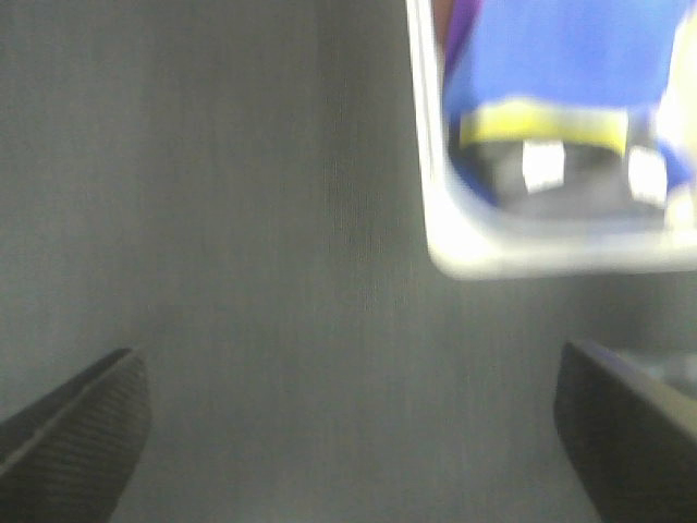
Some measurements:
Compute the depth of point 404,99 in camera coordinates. 0.483 metres from the camera.
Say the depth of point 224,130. That's 0.492 metres.
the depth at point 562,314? About 0.436 metres.
